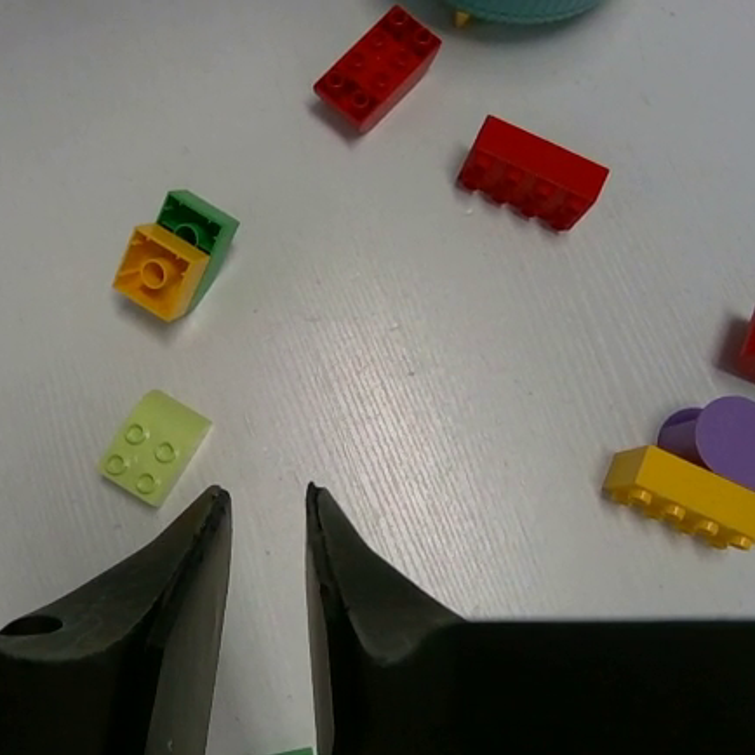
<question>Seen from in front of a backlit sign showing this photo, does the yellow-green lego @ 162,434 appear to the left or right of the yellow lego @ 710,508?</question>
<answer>Left.</answer>
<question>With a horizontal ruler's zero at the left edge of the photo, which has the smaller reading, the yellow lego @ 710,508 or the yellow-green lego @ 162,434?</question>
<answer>The yellow-green lego.</answer>
